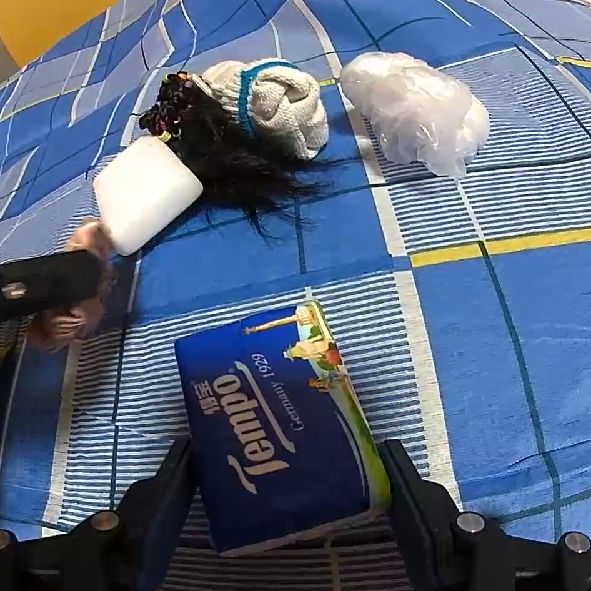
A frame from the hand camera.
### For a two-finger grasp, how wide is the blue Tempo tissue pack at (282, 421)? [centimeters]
Just about 5.0 cm.

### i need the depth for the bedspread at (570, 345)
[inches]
I'd say 4.7 in.

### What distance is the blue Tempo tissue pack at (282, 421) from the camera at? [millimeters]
Maybe 111 mm.

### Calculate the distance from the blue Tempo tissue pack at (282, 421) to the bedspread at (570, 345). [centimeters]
~11.3 cm

